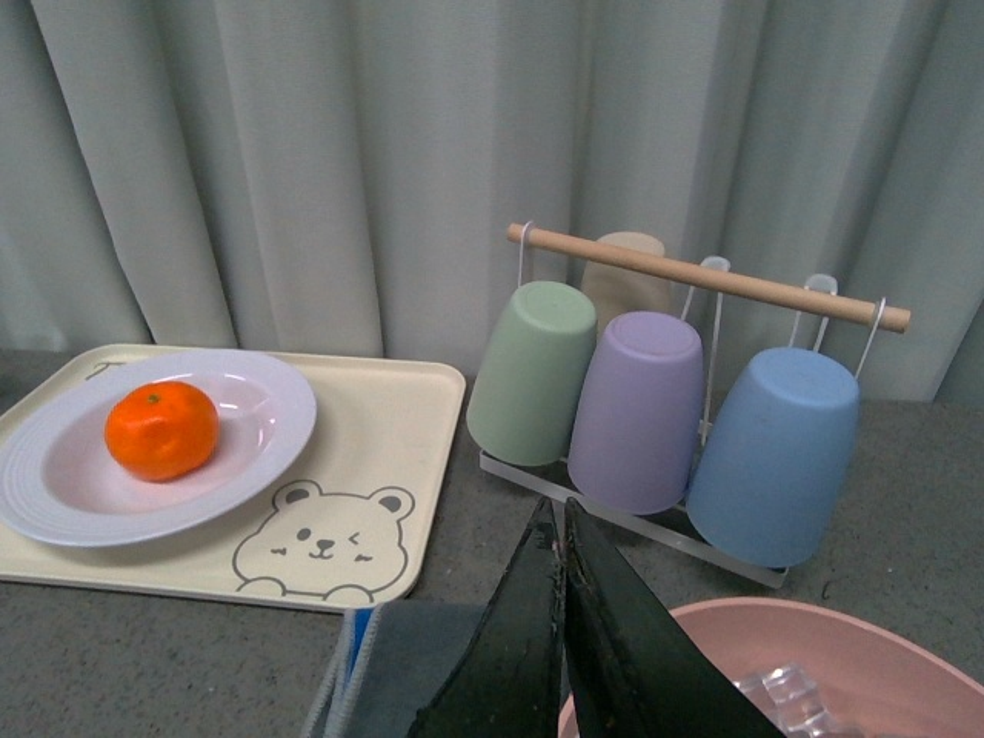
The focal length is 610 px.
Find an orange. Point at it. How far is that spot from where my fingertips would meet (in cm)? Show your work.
Where the fingertips would meet: pixel (540, 514), depth: about 10.0 cm
Orange: pixel (162, 429), depth: about 43.4 cm
Forward = object depth - fingertip depth = 43.4 - 10.0 = 33.4 cm
Right of the fingertips: about -24.4 cm
Down from the fingertips: about 1.5 cm
Straight-line distance = sqrt(forward^2 + right^2 + down^2) = sqrt(33.4^2 + (-24.4)^2 + 1.5^2) = 41.4 cm
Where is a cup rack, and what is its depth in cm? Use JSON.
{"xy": [818, 299], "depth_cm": 35.7}
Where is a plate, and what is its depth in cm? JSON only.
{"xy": [66, 495], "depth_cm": 42.3}
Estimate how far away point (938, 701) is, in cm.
24.0
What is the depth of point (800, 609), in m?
0.26
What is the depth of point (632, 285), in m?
0.44
